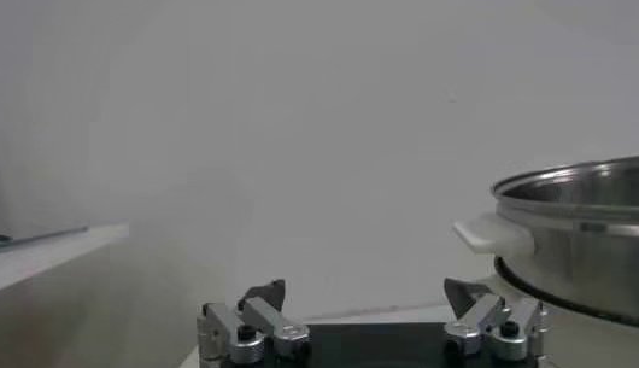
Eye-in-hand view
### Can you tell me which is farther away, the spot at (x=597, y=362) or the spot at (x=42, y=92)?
the spot at (x=42, y=92)

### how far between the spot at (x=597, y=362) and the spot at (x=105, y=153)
about 697 millimeters

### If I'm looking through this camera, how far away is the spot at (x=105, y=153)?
about 666 millimeters

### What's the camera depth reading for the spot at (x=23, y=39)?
about 657 millimeters

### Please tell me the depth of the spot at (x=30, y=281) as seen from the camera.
about 704 millimeters

